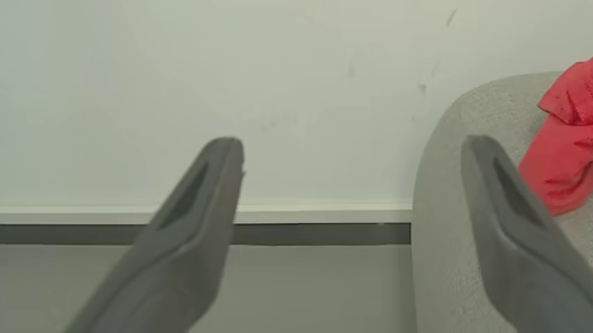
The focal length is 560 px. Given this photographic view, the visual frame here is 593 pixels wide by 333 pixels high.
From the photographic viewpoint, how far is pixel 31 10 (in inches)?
27.39

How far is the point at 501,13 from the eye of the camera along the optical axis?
0.61m

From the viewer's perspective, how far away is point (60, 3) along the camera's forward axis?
2.248 ft

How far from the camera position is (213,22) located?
66.9cm

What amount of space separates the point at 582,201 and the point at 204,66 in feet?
1.64

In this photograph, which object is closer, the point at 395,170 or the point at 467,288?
the point at 467,288

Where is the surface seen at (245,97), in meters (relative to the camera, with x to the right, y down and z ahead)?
(-0.064, -0.088, 0.715)

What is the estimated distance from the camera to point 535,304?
73 mm

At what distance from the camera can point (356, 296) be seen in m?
0.74

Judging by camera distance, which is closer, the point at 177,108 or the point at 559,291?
the point at 559,291

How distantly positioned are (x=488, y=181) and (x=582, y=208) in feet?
0.91

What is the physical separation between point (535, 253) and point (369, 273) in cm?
70.7

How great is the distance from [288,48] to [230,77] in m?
0.09

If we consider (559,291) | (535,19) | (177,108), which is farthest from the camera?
(177,108)

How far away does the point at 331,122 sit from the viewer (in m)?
0.72

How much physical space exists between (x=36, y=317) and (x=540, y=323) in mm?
821

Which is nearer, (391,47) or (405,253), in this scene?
(391,47)

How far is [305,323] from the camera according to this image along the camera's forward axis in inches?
28.12

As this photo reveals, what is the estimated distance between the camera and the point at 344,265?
786mm

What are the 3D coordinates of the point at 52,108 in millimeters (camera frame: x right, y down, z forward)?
(-318, -77, 763)

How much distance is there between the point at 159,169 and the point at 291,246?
218 millimetres

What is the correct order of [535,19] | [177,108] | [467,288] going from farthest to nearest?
[177,108] > [535,19] > [467,288]

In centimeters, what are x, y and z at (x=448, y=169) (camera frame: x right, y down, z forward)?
(13.1, 0.3, 46.4)
